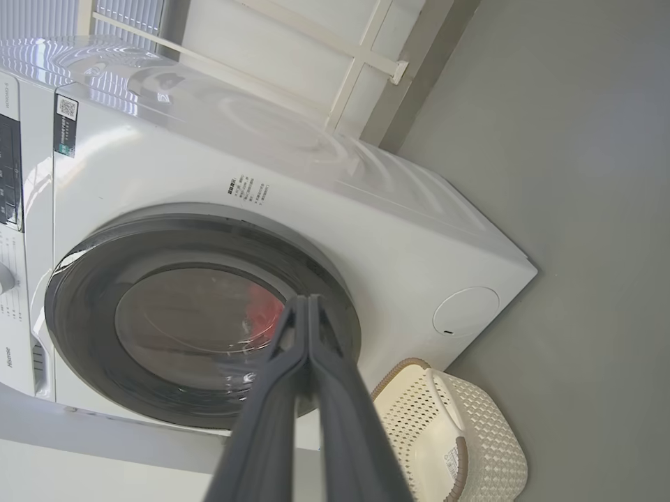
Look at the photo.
As far as I can tell, the point at [99, 315] is 0.439 metres from the camera.
Relative to the camera, the point at [662, 282] sits at a depth of 0.383 metres.
The nearer to the camera, of the point at [590, 291] and the point at [225, 256], is the point at [225, 256].
Seen from the camera, the point at [303, 281] lies at a depth of 0.411 metres.
In camera coordinates, the point at [145, 74] has a depth of 0.452 metres.
The distance of the point at [99, 315] from the point at [225, 256] is about 0.227 metres.
The point at [160, 236] appears at a camera distance of 0.357 metres.
The point at [303, 281] and the point at [160, 236] sit about 0.173 metres from each other.
